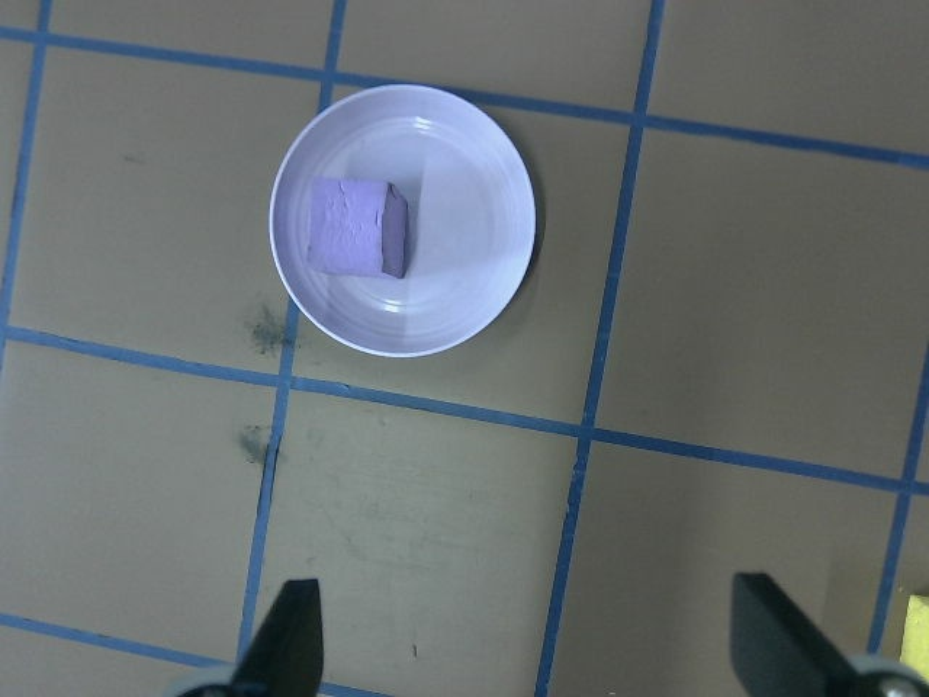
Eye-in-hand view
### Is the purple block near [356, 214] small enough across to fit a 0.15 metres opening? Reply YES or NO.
YES

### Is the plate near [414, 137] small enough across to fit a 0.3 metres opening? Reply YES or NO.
YES

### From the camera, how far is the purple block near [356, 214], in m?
Somewhere near 0.460 metres.

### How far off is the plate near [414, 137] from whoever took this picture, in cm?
The camera is 51.5 centimetres from the plate near [414, 137].

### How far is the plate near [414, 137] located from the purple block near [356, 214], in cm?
About 9.5 centimetres.

